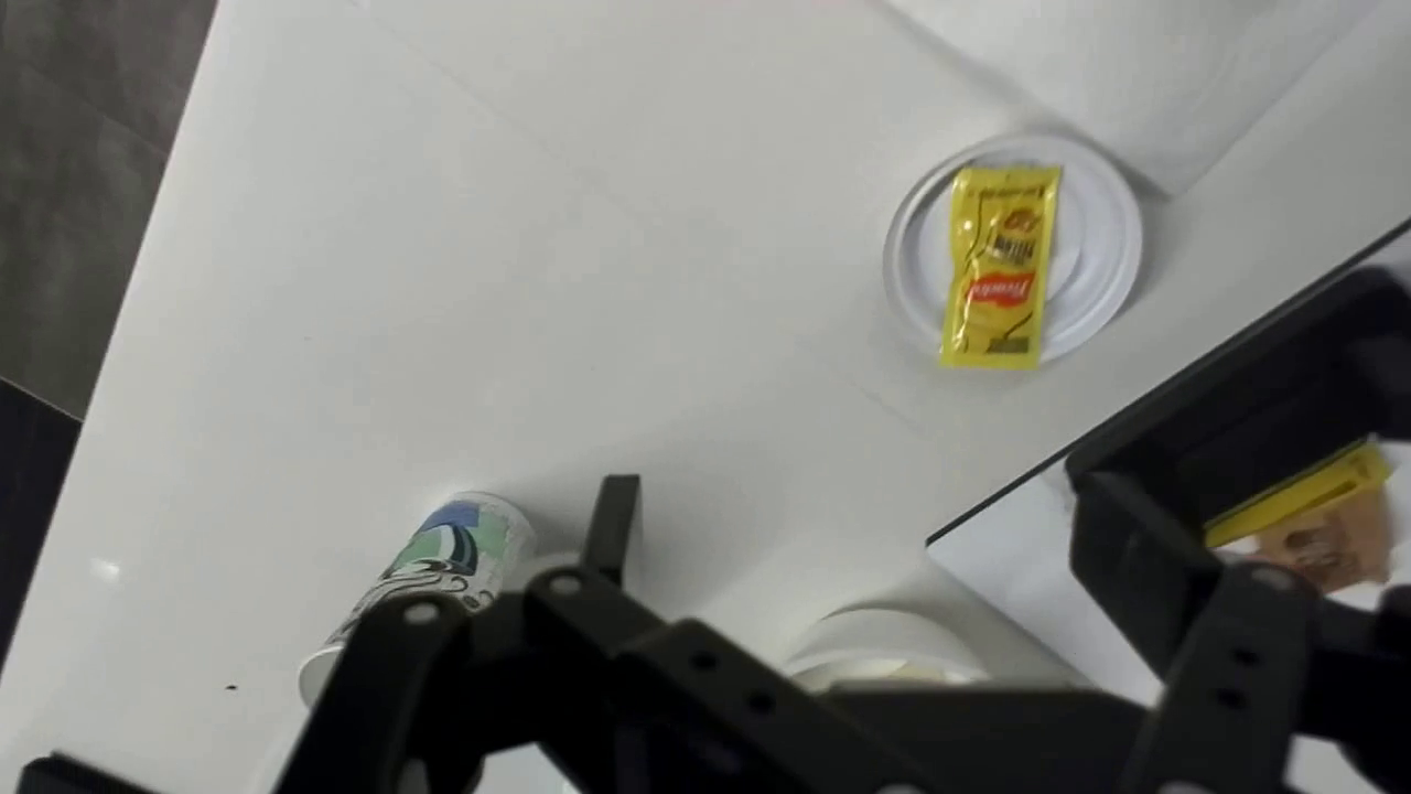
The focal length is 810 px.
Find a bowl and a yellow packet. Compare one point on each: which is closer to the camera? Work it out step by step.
Bowl: at (882, 630), depth ≈ 40.5 cm
Yellow packet: at (1002, 265), depth ≈ 31.3 cm
Comparison: 31.3 < 40.5
Closer to the camera: yellow packet
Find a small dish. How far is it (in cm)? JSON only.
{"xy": [1085, 287], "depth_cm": 31.7}
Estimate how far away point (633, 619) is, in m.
0.105
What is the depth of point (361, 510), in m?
0.455
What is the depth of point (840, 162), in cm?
30.8
